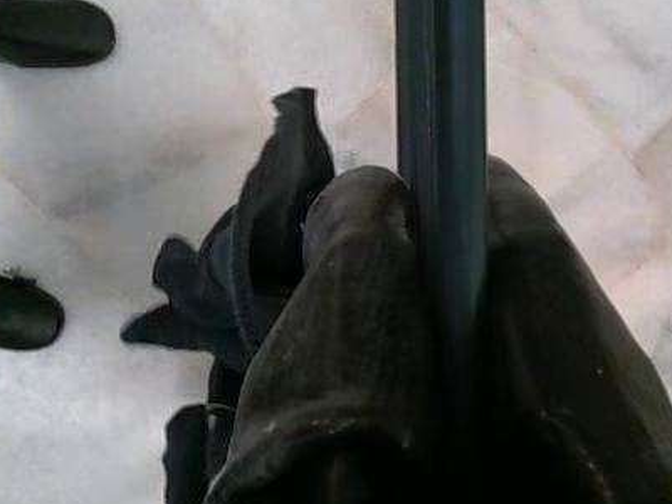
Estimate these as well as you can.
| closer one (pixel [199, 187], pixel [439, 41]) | pixel [439, 41] |
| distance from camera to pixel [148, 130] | 763 mm |
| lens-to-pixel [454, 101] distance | 65 mm |
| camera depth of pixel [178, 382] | 765 mm |
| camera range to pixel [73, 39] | 727 mm |
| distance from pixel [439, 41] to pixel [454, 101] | 7 mm |
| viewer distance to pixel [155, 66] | 765 mm |
